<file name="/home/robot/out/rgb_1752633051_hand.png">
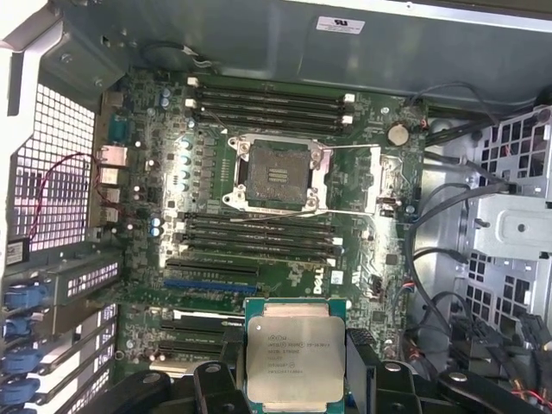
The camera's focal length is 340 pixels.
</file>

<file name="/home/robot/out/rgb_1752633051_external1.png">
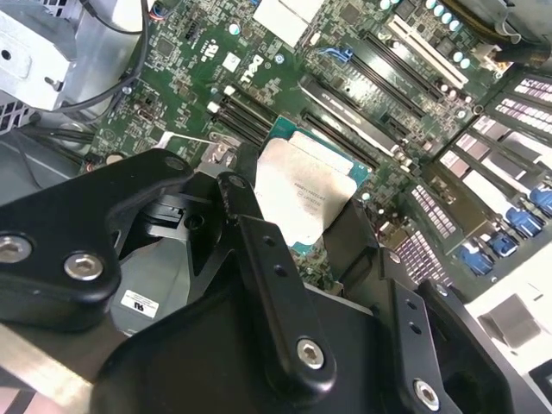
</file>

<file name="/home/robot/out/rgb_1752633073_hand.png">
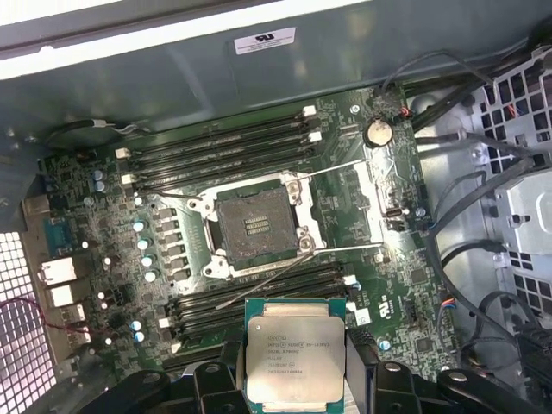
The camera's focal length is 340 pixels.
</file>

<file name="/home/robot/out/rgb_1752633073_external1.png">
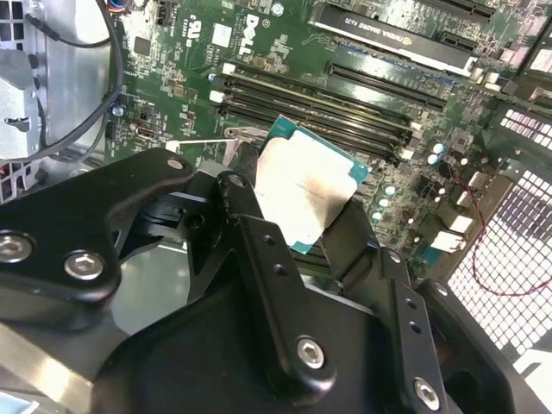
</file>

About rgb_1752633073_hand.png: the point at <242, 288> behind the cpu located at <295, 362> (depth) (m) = 0.14
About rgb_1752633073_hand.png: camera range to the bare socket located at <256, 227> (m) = 0.28
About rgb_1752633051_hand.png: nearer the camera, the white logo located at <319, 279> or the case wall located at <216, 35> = case wall
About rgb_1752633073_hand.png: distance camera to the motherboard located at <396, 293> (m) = 0.29
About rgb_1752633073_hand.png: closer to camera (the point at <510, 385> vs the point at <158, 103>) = point at <158, 103>
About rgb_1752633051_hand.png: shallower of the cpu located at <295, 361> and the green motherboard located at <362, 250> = cpu
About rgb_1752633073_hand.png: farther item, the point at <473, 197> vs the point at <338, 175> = point at <338, 175>
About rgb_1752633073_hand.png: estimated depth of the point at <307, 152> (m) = 0.27
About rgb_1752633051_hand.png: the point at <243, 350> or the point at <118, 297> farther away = point at <118, 297>
